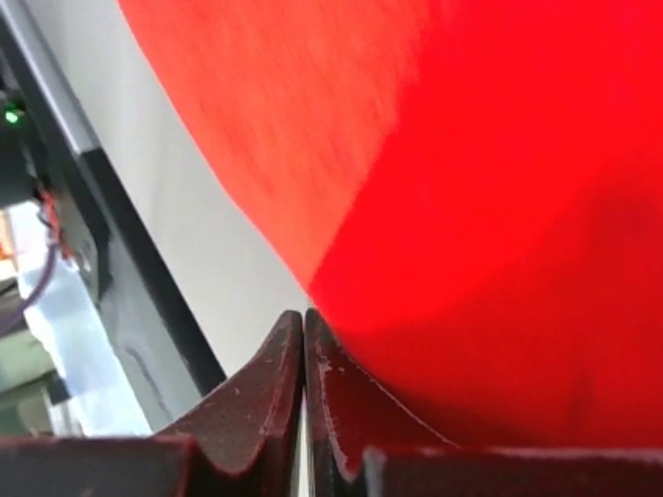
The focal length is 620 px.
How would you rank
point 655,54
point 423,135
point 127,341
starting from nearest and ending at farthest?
1. point 655,54
2. point 423,135
3. point 127,341

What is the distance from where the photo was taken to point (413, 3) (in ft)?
0.28

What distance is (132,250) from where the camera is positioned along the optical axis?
0.930ft

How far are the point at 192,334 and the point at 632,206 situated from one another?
22.5 cm

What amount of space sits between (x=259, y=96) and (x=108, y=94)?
14.0 centimetres

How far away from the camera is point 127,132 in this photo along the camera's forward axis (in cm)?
24.1

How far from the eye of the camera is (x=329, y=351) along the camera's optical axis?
112mm

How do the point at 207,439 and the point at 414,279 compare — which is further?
the point at 414,279

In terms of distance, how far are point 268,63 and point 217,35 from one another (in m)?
0.02

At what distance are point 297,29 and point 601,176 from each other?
6.5 cm

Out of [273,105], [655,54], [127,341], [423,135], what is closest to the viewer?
[655,54]

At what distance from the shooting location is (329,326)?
0.14 meters

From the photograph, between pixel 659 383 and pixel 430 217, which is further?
pixel 430 217

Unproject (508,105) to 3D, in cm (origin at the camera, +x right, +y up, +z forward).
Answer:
(2.3, 1.9, 7.9)

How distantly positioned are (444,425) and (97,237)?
24.9 centimetres

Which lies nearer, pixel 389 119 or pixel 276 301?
pixel 389 119

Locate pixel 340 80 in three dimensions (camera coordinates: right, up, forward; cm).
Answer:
(0.1, 3.0, 10.7)

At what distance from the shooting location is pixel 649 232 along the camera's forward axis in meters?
0.07

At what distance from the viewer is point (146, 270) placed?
27.9 cm

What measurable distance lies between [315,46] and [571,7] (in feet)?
0.17

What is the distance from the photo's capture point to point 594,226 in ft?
0.25

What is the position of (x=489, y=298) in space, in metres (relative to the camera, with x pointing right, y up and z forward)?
(0.024, -0.007, 0.092)

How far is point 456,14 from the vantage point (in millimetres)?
81
